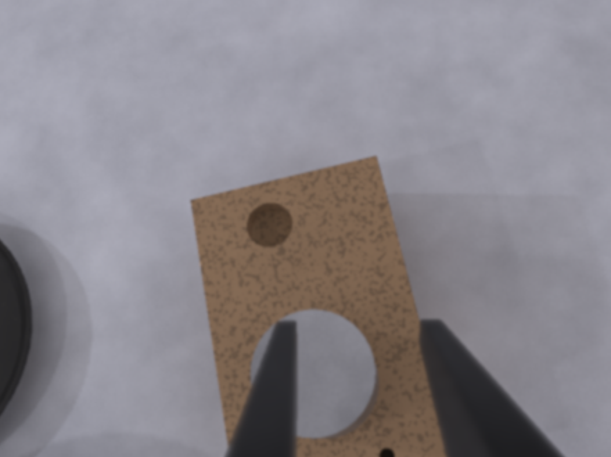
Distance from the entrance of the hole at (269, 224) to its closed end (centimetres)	1.2
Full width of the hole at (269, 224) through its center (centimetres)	2.2
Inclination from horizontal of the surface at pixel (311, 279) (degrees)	0
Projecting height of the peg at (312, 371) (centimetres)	4.6
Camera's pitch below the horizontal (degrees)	71
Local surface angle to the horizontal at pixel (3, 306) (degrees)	0
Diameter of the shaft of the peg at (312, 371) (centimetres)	4.6
